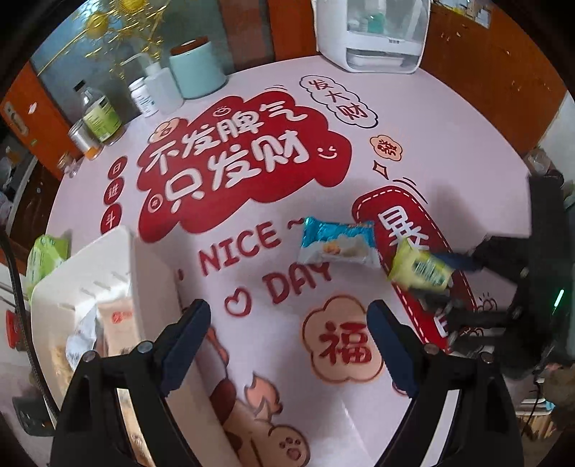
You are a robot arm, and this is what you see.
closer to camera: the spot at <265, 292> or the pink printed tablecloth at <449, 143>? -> spot at <265, 292>
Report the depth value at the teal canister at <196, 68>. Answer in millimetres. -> 316
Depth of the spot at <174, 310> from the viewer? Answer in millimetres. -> 190
